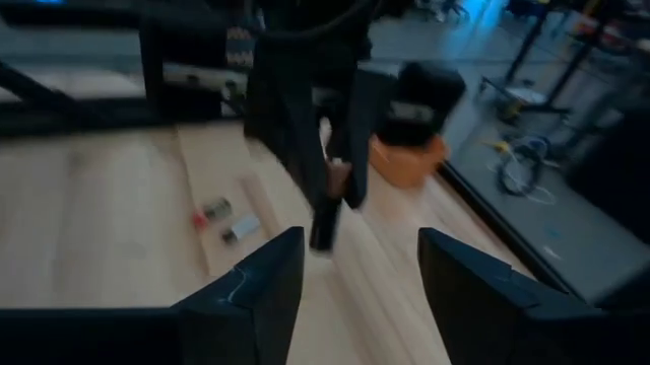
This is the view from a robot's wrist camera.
The camera is separated from point <562, 194> by 209 centimeters.
In camera coordinates, point <481, 180> has a depth of 204 centimeters.
Measured from the camera, point <583, 55> is 250 centimeters away.
Taking point <411, 199> as the reference, point <468, 100> is farther away by 237 centimeters.
The estimated depth of point <555, 261> from the camera is 166 centimeters.
